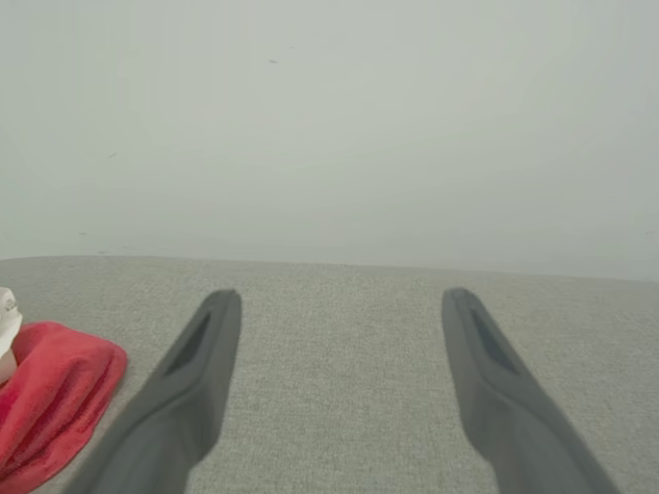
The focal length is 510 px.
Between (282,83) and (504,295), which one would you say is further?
(282,83)

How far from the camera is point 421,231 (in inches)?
26.32

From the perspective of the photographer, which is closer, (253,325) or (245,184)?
(253,325)

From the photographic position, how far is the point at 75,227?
0.719 metres

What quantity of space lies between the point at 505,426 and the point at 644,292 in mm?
443

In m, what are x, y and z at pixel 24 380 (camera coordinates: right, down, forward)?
(-0.162, 0.071, 0.273)

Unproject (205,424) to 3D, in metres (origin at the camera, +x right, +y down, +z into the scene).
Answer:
(-0.020, 0.029, 0.083)

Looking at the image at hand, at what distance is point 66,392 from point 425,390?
0.204 m

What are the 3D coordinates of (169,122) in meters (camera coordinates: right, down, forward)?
(-0.196, -0.154, 0.643)

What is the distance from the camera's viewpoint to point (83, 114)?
0.650 meters

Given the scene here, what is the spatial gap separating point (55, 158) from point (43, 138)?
2.8 cm

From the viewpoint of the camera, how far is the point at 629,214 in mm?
631

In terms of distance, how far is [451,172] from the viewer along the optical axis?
632 millimetres

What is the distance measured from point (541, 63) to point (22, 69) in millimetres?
614

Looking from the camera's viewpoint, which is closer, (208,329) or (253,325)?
(208,329)

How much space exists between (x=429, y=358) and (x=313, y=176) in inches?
14.42

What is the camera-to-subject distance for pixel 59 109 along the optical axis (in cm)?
65.0

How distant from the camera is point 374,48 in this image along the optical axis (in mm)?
582

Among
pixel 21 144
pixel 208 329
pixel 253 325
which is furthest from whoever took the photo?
pixel 21 144

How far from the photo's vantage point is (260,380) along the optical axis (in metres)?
0.317

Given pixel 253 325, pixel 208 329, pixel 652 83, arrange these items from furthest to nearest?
pixel 652 83, pixel 253 325, pixel 208 329

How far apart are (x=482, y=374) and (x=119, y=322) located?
354mm

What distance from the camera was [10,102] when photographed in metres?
0.652
